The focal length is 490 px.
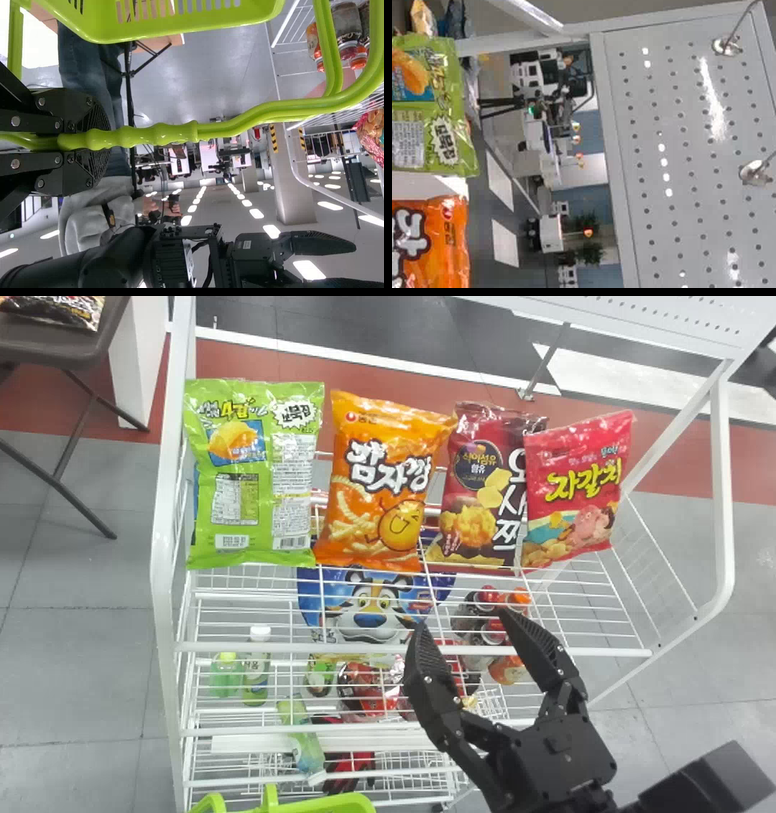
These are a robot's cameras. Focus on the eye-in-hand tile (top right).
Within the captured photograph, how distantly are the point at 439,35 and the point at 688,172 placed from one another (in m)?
1.435

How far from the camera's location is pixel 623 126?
1.725 ft

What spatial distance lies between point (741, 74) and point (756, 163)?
9.7 cm

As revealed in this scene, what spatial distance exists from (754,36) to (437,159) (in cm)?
36.0

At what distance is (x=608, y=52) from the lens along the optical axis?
555mm

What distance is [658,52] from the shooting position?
55.2cm

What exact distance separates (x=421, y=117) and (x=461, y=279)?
168 millimetres

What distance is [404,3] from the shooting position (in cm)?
151.0

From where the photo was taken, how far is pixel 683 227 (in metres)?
0.489

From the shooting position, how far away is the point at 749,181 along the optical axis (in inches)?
19.70

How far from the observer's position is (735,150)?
0.513m

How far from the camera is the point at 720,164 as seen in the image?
0.508 meters

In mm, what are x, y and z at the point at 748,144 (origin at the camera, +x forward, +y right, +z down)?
(514, 163, 1)

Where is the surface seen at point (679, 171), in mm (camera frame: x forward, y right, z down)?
(508, 95, 29)

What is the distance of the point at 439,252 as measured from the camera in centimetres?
46.0

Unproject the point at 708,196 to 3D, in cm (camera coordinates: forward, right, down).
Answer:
(49.9, 12.2, 5.3)
